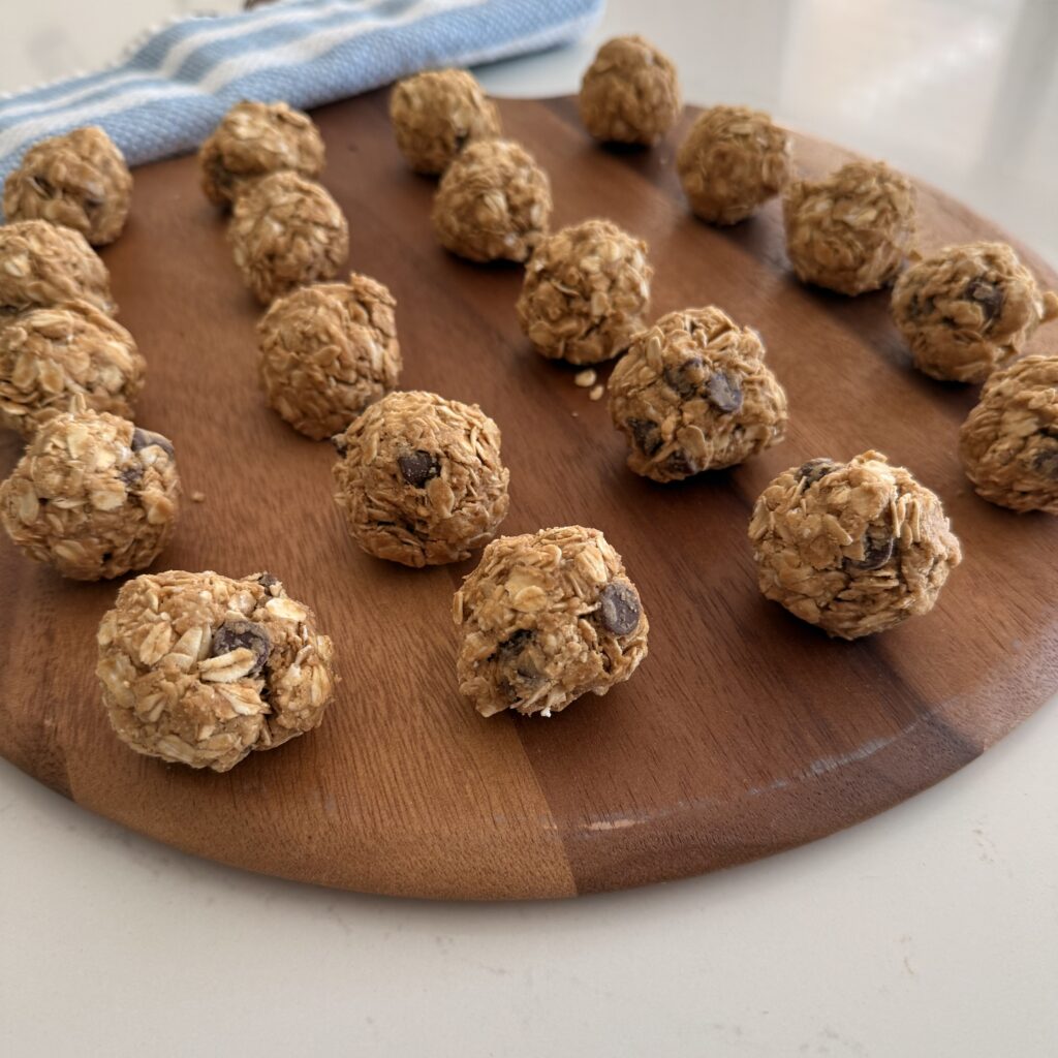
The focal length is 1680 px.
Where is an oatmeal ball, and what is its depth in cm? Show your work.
Location: (212, 667)
Endpoints: (99, 659), (335, 676)
Size in pixels = √((335 − 99)² + (676 − 659)²) = 237 px
Real size ≈ 4.1 cm
Distance from the camera = focal length × real size / size in pixels = 1680 × 4.1 / 237 = 29.1 cm
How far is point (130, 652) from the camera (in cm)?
29.1
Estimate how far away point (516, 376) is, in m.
0.391
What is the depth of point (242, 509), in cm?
35.6
